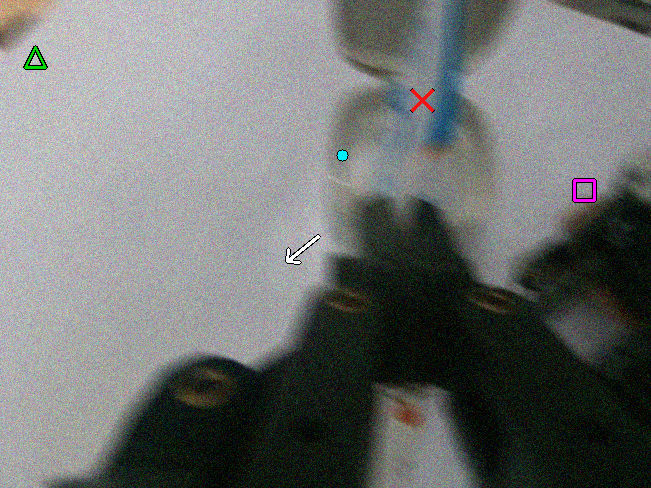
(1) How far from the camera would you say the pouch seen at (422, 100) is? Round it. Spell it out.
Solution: Ten centimetres.
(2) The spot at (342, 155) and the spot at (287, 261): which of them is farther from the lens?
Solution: The spot at (287, 261).
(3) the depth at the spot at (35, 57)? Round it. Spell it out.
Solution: Thirty-five centimetres.
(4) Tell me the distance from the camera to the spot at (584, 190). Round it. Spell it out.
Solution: Thirty-one centimetres.
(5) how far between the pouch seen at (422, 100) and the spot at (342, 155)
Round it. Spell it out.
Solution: Eleven centimetres.
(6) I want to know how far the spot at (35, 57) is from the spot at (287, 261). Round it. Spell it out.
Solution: Twenty-five centimetres.
